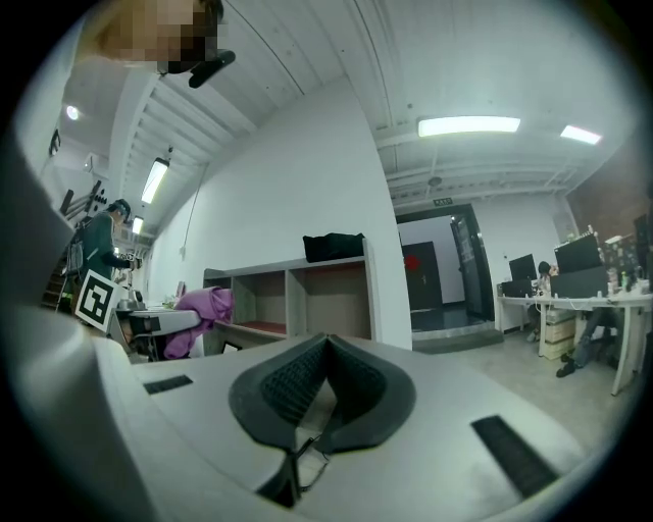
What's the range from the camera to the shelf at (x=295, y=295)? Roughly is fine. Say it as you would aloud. forty-nine centimetres
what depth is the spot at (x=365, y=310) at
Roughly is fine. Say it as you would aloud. forty-eight centimetres
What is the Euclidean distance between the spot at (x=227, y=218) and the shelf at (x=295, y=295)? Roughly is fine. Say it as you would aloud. eighty-eight centimetres
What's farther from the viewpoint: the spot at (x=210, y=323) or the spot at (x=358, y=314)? the spot at (x=358, y=314)
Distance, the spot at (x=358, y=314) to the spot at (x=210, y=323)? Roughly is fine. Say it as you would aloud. forty-two centimetres
